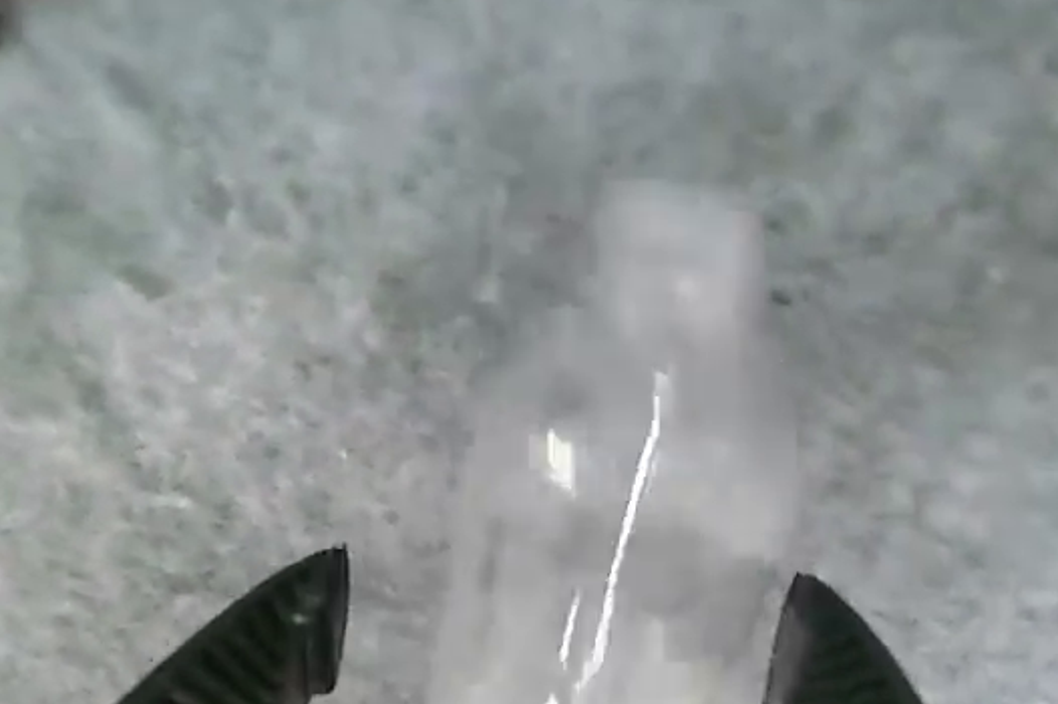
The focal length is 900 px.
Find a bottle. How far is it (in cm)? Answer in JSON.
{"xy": [628, 477], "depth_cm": 13.9}
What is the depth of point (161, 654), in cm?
16.4
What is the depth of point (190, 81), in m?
0.118
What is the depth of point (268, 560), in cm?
15.3
